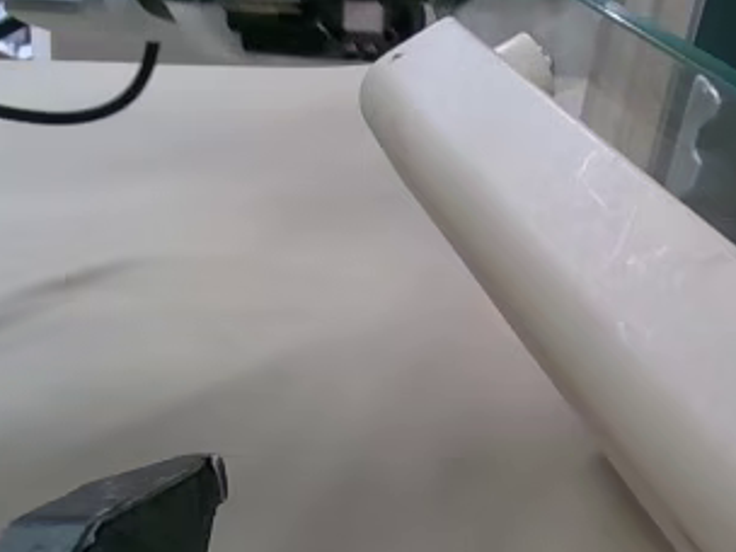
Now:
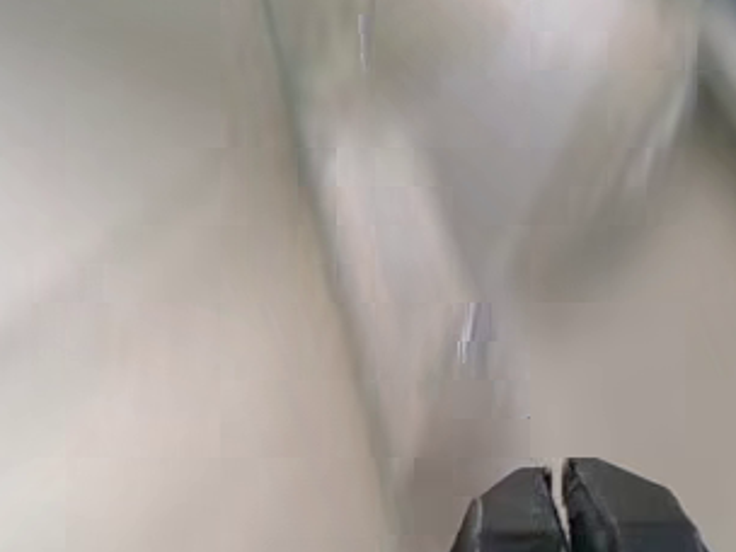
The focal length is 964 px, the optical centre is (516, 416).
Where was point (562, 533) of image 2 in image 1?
on the gripper
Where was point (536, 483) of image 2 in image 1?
on the gripper
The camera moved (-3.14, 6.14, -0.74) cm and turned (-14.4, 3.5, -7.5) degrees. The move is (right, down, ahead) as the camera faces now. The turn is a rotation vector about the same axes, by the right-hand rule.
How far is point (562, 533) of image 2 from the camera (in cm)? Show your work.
In image 1: it moves with the camera, so can't triangulate
Depth ≈ 8.0 cm
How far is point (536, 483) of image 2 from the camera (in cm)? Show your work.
In image 1: it moves with the camera, so can't triangulate
Depth ≈ 8.8 cm
